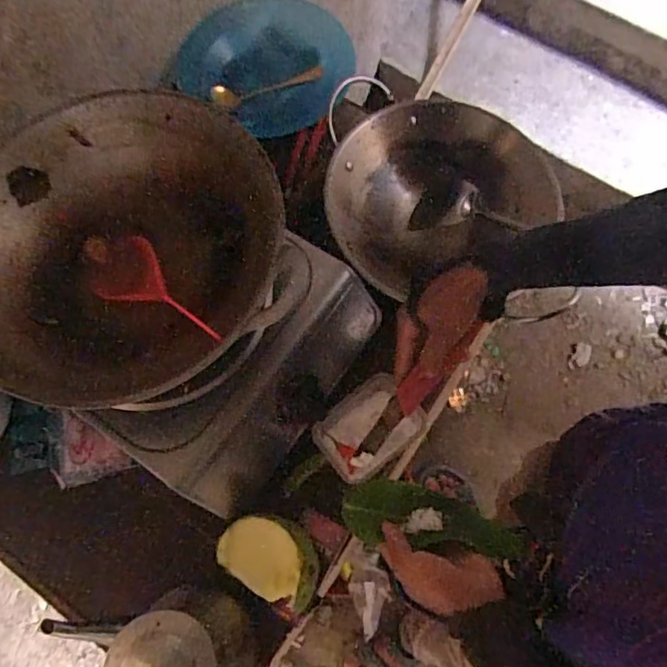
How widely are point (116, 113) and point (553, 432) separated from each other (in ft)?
3.979

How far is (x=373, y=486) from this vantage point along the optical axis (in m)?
0.566

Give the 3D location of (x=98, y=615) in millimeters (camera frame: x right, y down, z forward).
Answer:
(-246, 294, 573)

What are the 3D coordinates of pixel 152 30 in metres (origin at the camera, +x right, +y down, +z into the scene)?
(-0.216, -0.363, 0.657)

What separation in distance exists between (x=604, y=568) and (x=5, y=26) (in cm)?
71.0

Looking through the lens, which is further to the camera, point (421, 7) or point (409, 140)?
point (421, 7)

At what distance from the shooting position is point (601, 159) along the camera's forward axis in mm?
1295

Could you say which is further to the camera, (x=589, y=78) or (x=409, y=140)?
(x=589, y=78)

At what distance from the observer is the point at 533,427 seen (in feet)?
4.503

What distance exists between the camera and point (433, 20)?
1.375 m

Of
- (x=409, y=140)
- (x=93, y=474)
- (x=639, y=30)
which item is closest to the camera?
(x=93, y=474)

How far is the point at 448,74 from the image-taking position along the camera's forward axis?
136.2 centimetres

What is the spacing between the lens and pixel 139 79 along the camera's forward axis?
2.169 ft

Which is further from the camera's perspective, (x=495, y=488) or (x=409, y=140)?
(x=495, y=488)

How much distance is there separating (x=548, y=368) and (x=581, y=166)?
1.646ft

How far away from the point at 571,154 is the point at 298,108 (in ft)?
2.806

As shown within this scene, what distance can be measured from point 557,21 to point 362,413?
1.241m

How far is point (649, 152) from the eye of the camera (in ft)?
4.208

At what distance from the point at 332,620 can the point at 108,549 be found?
73.9 cm

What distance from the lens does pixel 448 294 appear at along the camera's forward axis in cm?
51.5

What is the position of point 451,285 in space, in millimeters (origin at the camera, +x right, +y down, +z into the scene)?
(109, -45, 511)

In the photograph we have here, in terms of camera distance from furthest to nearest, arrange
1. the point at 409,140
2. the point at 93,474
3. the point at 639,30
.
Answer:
the point at 639,30 → the point at 409,140 → the point at 93,474

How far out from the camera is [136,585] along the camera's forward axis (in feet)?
1.930
